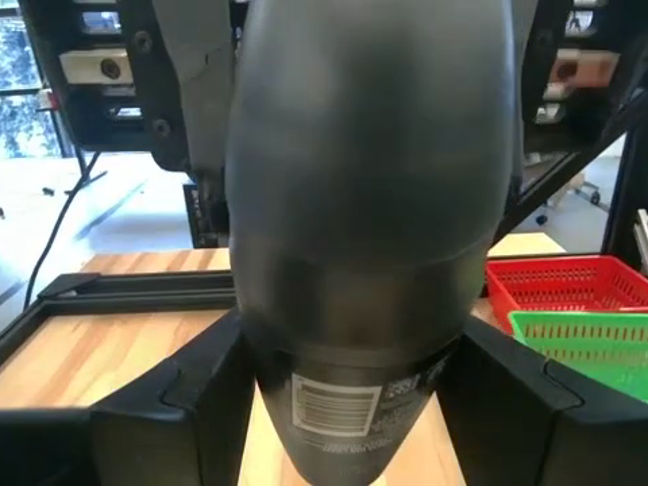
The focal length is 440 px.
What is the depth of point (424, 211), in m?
0.061
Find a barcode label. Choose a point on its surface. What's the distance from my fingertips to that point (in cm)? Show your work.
Where the fingertips would meet: pixel (350, 323), depth ≈ 11.0 cm
Barcode label: pixel (331, 407), depth ≈ 8.2 cm
Ahead = object depth - fingertip depth = 8.2 - 11.0 = -2.8 cm
Right of the fingertips ≈ -0.6 cm
Down from the fingertips ≈ 1.1 cm
Straight-line distance = sqrt(ahead^2 + right^2 + down^2) = sqrt((-2.8)^2 + (-0.6)^2 + 1.1^2) = 3.1 cm
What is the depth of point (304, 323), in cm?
7.2
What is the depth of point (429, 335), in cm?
7.5
